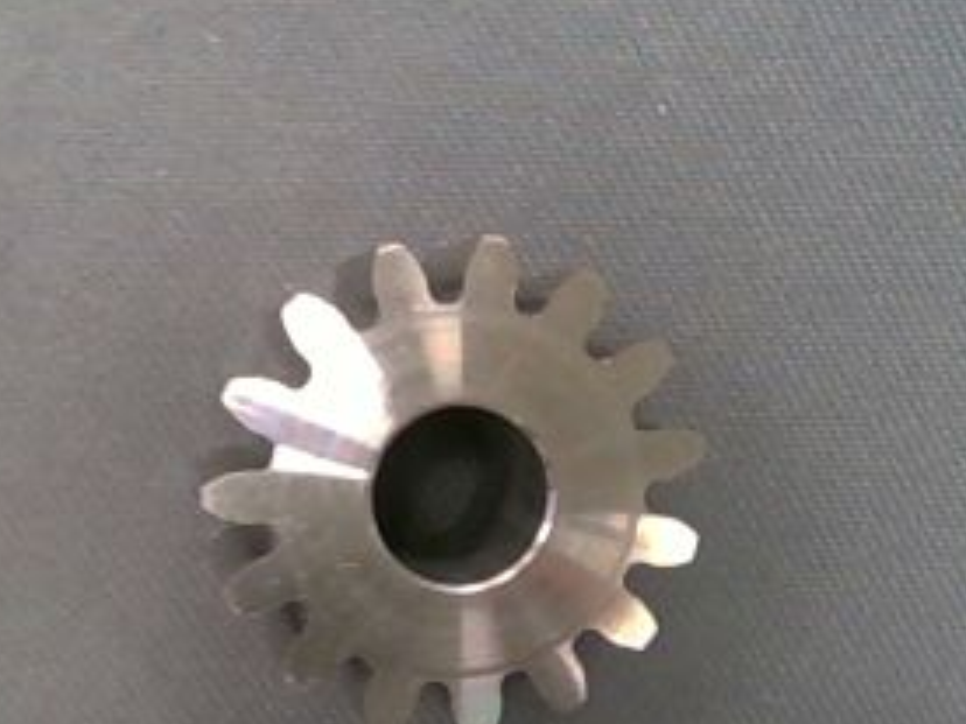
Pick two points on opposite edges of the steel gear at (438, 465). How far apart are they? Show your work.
Physical size ≈ 3.8 cm
Edge pixels: (290, 300), (586, 631)
Apparent size = √((586 - 290)² + (631 - 300)²) = 444 px
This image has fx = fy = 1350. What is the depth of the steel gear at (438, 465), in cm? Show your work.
Distance from the camera = focal length × physical size / apparent size = 1350 × 3.8 / 444 = 11.6 cm
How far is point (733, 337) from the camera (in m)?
0.138
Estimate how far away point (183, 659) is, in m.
0.137
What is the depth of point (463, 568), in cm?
11.9
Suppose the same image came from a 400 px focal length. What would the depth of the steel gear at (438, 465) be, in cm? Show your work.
Distance from the camera = focal length × physical size / apparent size = 400 × 3.8 / 444 = 3.4 cm
